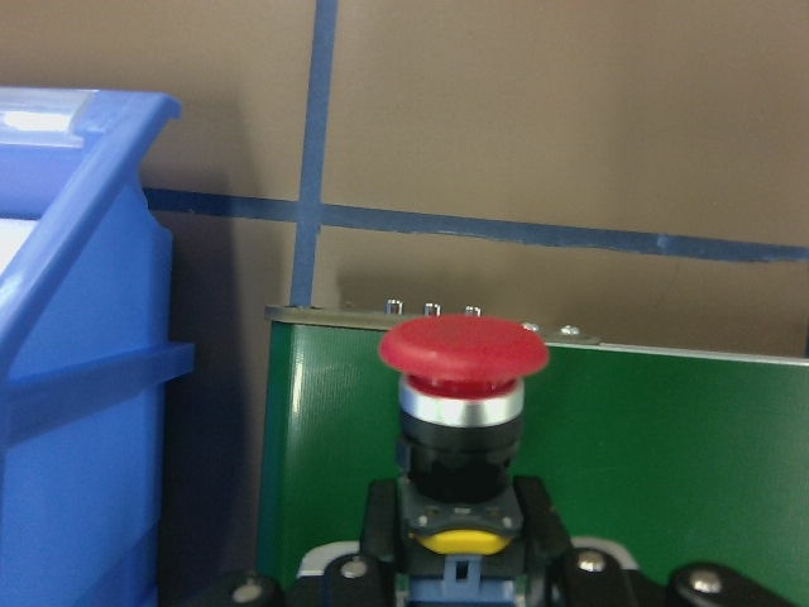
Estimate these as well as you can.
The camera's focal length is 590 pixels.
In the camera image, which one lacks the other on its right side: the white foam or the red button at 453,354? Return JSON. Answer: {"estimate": "the red button"}
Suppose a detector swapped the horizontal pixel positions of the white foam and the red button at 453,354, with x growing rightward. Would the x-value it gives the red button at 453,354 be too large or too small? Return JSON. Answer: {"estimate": "too small"}
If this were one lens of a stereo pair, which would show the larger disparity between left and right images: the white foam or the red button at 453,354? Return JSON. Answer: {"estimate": "the red button"}
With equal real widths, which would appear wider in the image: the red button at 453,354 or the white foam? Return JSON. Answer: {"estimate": "the red button"}
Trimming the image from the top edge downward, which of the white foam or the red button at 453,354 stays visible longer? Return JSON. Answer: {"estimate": "the red button"}
